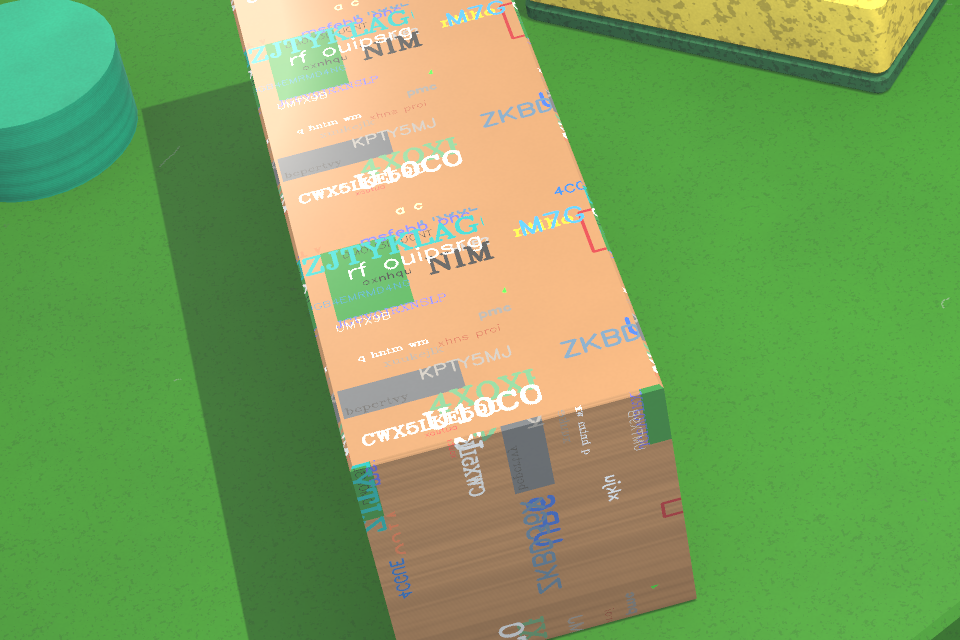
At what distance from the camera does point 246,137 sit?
0.784 meters

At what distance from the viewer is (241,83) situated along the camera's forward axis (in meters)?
0.802

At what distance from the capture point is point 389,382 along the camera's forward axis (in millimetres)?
601

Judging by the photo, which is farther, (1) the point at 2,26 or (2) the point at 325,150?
(1) the point at 2,26

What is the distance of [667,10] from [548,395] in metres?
0.211

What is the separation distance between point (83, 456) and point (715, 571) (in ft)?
0.551

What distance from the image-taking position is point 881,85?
751 millimetres

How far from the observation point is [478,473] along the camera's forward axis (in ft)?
1.945

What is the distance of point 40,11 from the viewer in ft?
2.614

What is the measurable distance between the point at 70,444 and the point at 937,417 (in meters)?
0.218

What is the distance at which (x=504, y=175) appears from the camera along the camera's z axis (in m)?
0.645

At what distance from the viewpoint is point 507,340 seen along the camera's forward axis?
23.80 inches

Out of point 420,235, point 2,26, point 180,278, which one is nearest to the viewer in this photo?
point 420,235

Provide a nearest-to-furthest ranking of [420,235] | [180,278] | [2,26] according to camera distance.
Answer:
[420,235] → [180,278] → [2,26]

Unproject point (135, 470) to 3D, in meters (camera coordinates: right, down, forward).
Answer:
(-0.087, 0.038, 0.694)

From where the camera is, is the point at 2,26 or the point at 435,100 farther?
the point at 2,26

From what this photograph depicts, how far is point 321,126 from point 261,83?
25 millimetres

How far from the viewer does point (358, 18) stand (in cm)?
69.7

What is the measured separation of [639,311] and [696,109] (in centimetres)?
8.0

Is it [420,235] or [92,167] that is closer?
[420,235]

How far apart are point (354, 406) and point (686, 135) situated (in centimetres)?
19.1

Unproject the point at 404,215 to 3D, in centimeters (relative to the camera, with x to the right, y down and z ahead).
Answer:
(-1.7, -2.4, 64.0)

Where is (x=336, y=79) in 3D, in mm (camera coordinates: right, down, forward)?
(-35, -59, 681)
